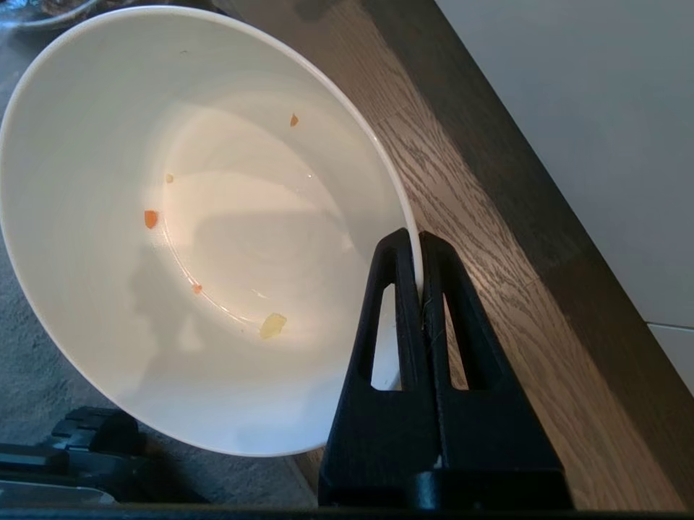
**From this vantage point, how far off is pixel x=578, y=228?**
Roughly 25.8 inches

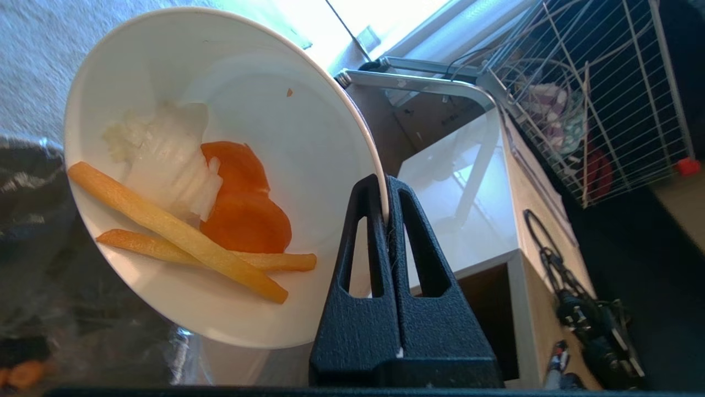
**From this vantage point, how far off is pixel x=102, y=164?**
Roughly 5.5 inches

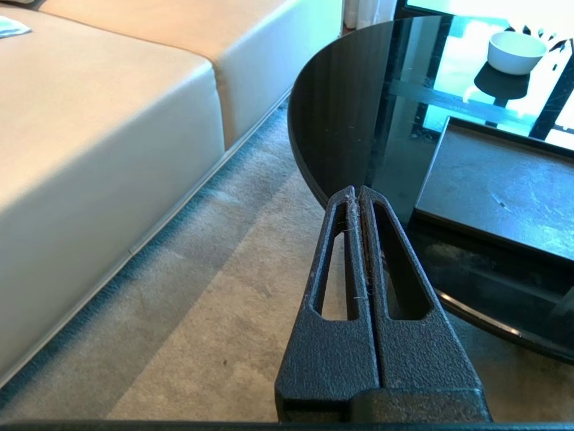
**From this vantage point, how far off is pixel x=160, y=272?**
Roughly 39.5 inches

